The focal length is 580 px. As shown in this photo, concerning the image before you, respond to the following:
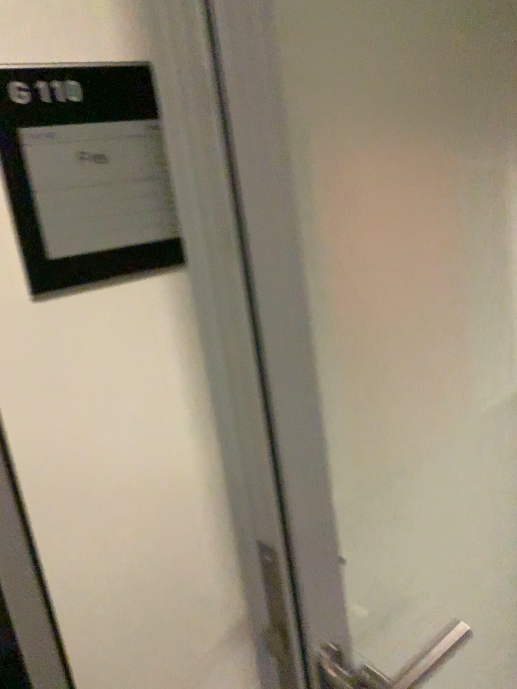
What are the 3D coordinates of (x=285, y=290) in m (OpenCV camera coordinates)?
(0.03, -0.05, 0.57)

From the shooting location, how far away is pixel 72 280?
58cm

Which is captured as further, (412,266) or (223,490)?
(412,266)

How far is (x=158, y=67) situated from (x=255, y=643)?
0.68m

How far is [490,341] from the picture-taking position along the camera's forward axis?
1.03 metres

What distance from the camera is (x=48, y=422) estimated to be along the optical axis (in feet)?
1.98

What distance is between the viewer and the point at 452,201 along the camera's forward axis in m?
0.91

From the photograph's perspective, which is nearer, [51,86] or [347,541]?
[51,86]

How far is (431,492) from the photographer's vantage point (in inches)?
39.6

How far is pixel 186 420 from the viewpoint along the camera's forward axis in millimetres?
688

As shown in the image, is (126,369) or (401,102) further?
(401,102)

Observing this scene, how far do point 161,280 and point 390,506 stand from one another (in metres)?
0.56

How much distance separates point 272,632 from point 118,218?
1.61ft

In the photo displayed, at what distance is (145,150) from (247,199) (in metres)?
0.15

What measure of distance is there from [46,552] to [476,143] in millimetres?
856

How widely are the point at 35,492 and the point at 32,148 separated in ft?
1.14

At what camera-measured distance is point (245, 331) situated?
570 mm

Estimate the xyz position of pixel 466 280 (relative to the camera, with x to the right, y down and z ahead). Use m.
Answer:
(0.35, -0.10, 0.96)

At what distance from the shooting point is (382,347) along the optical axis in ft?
2.92

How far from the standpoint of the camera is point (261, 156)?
1.74 ft

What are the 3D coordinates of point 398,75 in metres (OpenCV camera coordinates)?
(0.20, -0.38, 0.84)

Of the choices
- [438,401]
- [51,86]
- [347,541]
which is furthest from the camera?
[438,401]

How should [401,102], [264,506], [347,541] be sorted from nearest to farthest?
[264,506] → [401,102] → [347,541]
